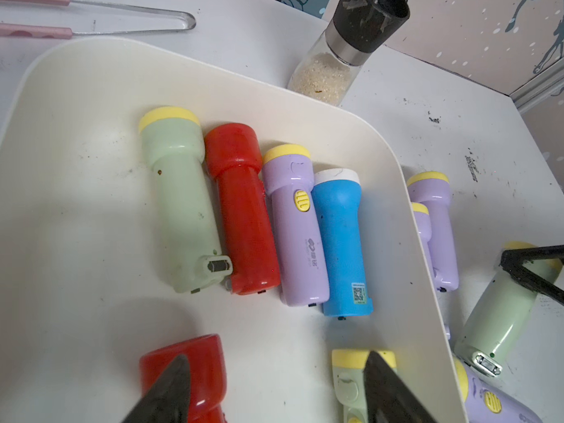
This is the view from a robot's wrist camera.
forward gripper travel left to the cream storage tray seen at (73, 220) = 10.0 cm.
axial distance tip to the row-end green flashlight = 10.5 cm.
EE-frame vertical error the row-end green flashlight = Up 0.4 cm.
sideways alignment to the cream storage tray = Left 13.5 cm.
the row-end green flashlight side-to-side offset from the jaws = Left 6.3 cm.
